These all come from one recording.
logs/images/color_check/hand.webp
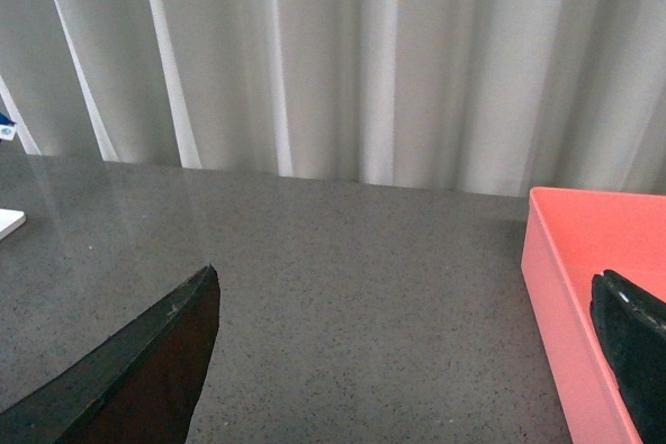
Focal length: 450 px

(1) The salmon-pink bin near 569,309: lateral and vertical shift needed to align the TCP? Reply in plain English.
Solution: About 16.3 cm right and 20.4 cm down.
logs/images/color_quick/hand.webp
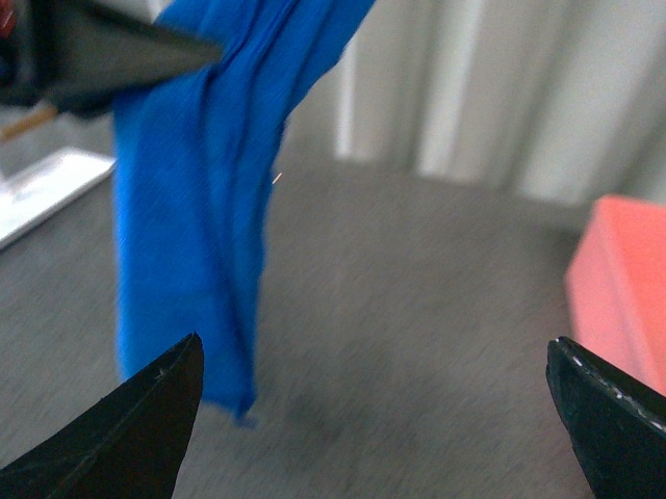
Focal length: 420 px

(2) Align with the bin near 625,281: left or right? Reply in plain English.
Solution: Right!
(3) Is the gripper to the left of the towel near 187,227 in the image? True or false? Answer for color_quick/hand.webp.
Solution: false
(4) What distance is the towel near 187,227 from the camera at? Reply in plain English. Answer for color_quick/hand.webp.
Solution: 17.1 cm.
